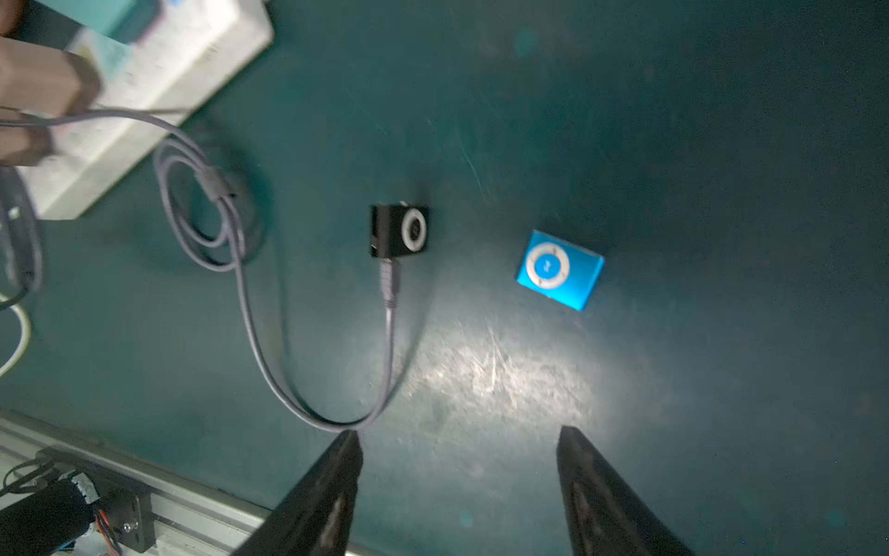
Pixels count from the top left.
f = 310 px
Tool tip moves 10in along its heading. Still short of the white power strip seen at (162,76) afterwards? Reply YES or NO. NO.
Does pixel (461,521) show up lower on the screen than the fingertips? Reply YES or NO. YES.
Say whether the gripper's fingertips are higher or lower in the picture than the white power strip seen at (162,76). Lower.
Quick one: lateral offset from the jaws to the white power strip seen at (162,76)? Left: 8.5in.
